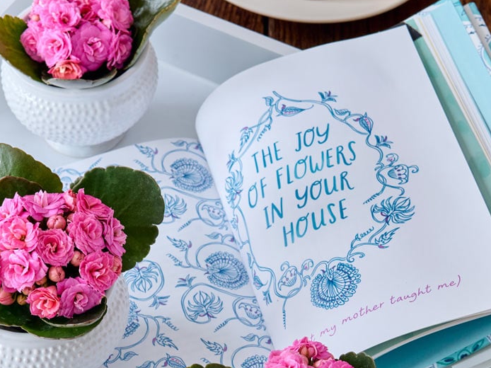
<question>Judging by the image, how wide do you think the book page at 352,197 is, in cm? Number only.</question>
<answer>15.9</answer>
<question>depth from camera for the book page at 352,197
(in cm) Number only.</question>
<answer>75.2</answer>
